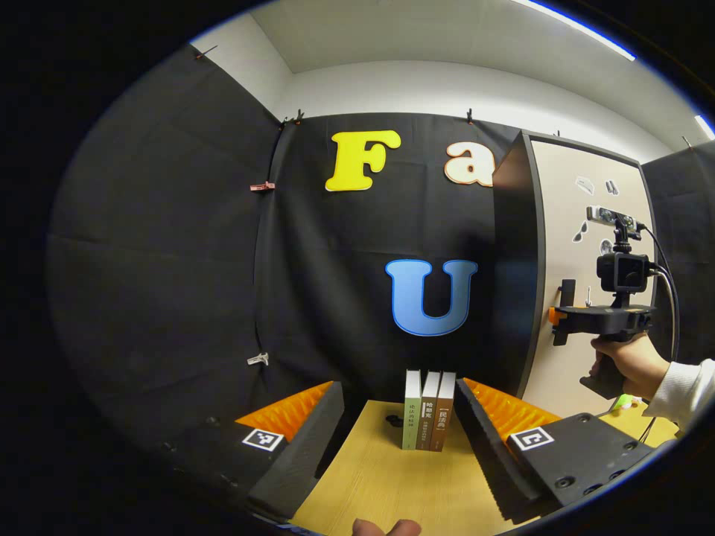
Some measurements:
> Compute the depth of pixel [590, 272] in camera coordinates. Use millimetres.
roughly 294 millimetres
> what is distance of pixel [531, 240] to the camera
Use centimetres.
roughly 37.2 centimetres
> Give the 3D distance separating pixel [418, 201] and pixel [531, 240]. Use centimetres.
roughly 50.0 centimetres
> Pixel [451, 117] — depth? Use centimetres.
roughly 78.1 centimetres
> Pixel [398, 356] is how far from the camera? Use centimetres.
roughly 80.6 centimetres
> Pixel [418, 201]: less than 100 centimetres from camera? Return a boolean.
true
